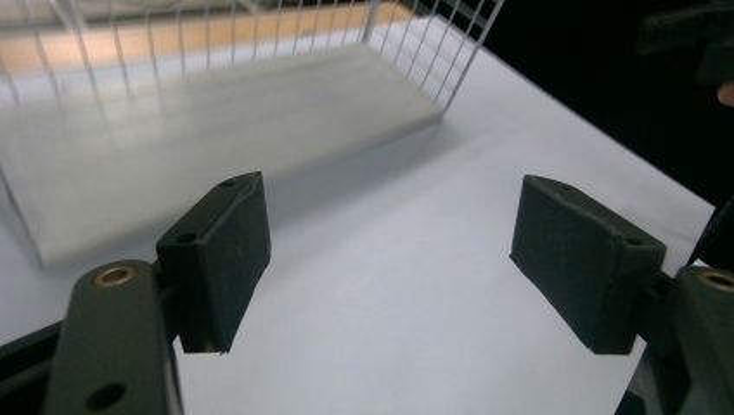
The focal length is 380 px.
real distance the spot at pixel 411,106 to the spot at pixel 376,291:
9 inches
distance from camera to the spot at pixel 314,293:
10 inches
more distant: the spot at pixel 63,192 or the spot at pixel 442,139:
The spot at pixel 442,139
measured depth of the spot at pixel 411,106:
17 inches
the spot at pixel 314,293 / the spot at pixel 632,158 distance:
20 inches
